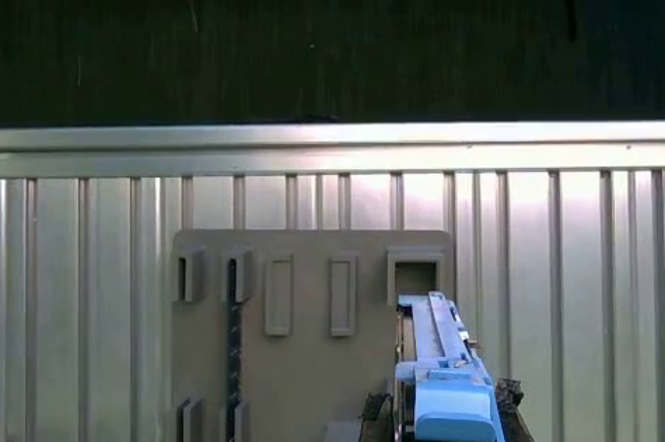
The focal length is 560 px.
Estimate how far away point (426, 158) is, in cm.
42.0
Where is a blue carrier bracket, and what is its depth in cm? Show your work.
Position in the image: (457, 411)
Endpoints: (414, 408), (495, 399)
Apparent size = √((495 - 414)² + (408 - 399)²) = 81 px
Real size ≈ 1.8 cm
Distance from the camera = focal length × real size / apparent size = 560 × 1.8 / 81 = 12.4 cm
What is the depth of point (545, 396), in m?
0.416
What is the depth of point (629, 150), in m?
0.422
